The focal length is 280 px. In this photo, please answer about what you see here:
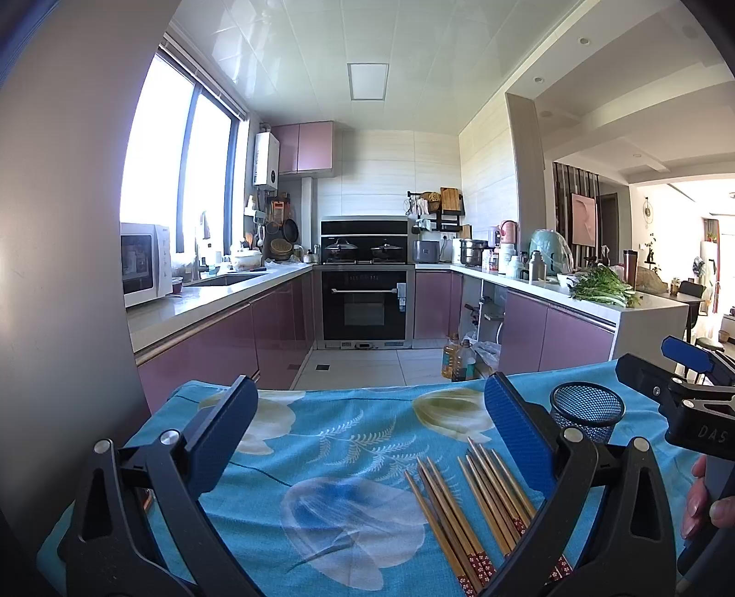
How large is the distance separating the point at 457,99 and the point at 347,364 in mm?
2488

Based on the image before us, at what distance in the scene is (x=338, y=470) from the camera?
261 mm

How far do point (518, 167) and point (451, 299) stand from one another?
1.31m

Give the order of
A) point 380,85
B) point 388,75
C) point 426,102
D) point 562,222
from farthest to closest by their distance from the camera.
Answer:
1. point 562,222
2. point 426,102
3. point 380,85
4. point 388,75

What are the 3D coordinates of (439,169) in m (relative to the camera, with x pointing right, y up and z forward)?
(0.759, 1.408, 2.846)

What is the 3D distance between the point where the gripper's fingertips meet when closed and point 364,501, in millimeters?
181

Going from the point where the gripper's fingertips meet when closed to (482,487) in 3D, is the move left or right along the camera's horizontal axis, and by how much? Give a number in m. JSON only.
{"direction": "right", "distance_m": 0.113}

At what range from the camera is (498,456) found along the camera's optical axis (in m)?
0.27

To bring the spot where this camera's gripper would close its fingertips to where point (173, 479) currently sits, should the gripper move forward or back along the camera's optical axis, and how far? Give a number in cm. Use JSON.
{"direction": "back", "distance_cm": 8.5}

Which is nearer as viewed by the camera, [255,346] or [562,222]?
[255,346]

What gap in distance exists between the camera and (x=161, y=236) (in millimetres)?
714

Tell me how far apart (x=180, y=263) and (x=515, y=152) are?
2259 millimetres

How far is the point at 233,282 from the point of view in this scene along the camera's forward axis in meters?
1.65

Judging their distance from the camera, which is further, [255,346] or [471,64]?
[471,64]

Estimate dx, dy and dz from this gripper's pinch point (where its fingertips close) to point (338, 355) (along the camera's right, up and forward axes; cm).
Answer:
(-28.5, -48.3, 232.3)

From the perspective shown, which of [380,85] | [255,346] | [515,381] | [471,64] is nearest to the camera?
[515,381]

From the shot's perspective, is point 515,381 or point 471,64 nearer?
point 515,381

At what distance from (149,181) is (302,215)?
184.8 centimetres

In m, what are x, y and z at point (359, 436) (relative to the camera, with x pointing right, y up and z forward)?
(-0.013, -0.170, 0.314)

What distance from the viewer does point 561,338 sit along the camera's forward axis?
92.2cm

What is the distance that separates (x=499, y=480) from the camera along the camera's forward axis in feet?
0.75

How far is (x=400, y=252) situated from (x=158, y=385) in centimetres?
241.0

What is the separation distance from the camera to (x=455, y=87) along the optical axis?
68.72 inches

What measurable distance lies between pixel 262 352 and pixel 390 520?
1.17m

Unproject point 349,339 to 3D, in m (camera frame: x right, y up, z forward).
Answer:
(-0.191, -0.386, 2.577)

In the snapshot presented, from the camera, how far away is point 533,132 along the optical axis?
1.63 m

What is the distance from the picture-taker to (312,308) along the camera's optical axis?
2.50 metres
